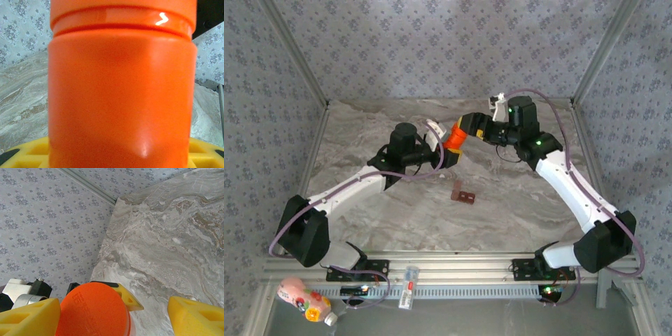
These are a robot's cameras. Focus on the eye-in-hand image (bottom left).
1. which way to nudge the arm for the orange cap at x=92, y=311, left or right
left
